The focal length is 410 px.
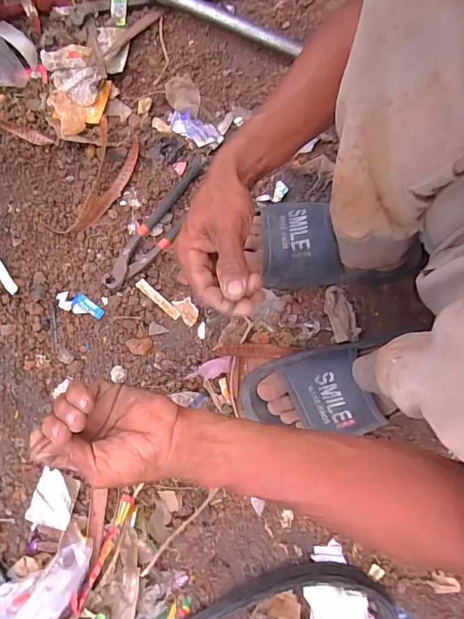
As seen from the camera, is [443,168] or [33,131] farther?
[33,131]

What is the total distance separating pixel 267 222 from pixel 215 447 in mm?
321

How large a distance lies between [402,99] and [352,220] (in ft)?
0.60

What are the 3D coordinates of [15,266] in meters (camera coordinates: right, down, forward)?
(-0.297, -0.059, 0.508)

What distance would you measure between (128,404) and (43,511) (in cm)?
23.4

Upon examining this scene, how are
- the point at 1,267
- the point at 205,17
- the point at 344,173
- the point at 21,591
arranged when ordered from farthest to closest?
1. the point at 205,17
2. the point at 1,267
3. the point at 21,591
4. the point at 344,173

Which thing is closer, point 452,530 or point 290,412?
point 452,530

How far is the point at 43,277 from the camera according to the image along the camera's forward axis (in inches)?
20.36

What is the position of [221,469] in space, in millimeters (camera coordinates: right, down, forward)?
(-13, 124, 327)

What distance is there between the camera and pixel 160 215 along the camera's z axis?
1.845ft

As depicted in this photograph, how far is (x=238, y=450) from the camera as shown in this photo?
1.085 ft

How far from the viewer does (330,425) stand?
52.5cm

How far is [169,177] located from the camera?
58.0cm

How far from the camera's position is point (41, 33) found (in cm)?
57.2

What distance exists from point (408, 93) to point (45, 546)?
551 mm

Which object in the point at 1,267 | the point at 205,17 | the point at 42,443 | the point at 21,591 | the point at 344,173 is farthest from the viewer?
the point at 205,17

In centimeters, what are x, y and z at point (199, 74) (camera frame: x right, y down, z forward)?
(-5.8, -36.3, 62.8)

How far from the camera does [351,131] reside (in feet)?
1.08

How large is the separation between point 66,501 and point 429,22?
0.53 meters

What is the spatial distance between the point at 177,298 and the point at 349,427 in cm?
26.1

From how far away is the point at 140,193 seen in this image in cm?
56.6

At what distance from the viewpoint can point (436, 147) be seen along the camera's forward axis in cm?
30.2

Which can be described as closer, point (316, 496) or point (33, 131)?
point (316, 496)
